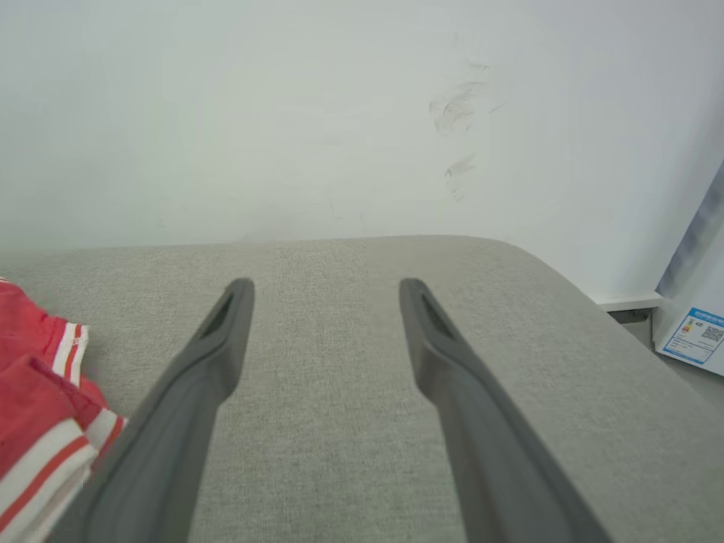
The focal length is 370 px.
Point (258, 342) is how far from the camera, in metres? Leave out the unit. 0.251
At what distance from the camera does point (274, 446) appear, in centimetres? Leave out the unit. 18.9
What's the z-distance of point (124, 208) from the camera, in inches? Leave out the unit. 20.4
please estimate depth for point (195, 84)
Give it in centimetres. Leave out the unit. 46.0
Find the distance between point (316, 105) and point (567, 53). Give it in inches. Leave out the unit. 14.4
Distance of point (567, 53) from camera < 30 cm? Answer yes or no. No.
